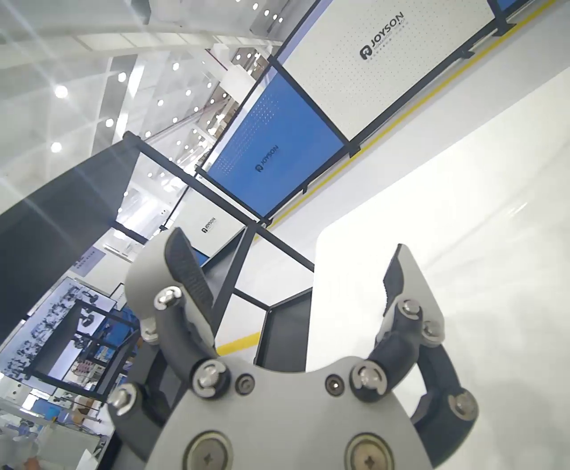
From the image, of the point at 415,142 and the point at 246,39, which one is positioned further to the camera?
the point at 246,39

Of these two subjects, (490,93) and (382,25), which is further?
(382,25)

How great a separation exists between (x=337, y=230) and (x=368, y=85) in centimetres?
202.0

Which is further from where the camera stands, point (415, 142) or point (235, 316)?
point (235, 316)

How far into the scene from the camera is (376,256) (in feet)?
1.056

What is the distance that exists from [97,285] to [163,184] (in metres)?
2.229

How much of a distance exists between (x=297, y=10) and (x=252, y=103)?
14.069ft

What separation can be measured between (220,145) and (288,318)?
2159mm

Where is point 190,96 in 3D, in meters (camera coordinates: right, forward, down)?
(-2.259, 4.648, -3.126)

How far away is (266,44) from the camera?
455.7cm

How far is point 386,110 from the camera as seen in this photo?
76.87 inches

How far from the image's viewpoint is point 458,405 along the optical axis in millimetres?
62

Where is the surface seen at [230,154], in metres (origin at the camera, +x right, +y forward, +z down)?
(-0.669, 2.383, -0.918)

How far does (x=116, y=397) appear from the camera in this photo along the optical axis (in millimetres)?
62

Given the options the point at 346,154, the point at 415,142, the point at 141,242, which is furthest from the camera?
the point at 346,154

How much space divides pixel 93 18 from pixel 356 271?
4.789m

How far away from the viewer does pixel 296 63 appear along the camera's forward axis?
1802 millimetres

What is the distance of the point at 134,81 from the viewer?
11.927 ft

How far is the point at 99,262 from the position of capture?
326.8cm

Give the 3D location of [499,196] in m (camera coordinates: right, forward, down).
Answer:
(0.236, 0.225, -0.043)

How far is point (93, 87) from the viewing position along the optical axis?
3241 millimetres

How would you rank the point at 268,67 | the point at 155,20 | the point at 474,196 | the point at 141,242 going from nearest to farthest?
the point at 474,196 → the point at 141,242 → the point at 268,67 → the point at 155,20

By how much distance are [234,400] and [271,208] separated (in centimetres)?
278.8
